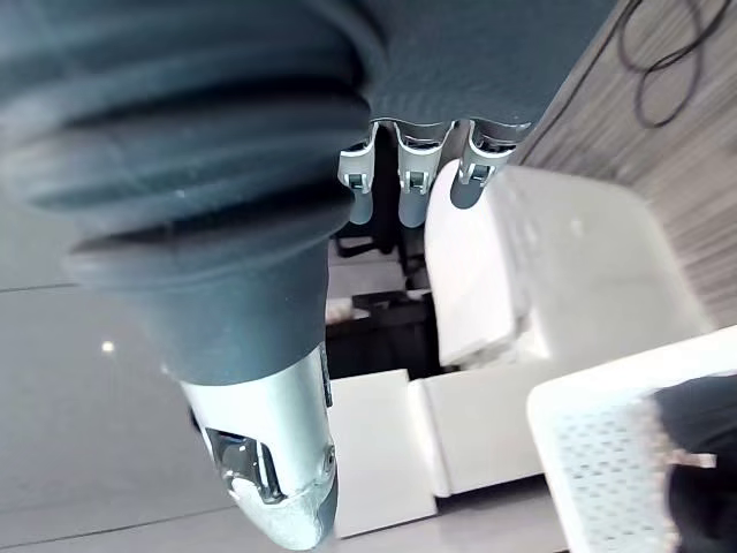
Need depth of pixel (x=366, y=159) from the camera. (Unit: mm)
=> 139 millimetres
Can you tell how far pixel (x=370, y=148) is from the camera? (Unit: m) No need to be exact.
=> 0.13 metres
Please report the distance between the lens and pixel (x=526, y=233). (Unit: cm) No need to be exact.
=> 62 centimetres
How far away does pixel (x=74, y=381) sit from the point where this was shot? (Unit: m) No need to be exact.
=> 1.16 metres
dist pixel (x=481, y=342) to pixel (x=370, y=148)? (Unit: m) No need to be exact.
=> 0.65 metres
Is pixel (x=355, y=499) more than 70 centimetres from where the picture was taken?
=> No
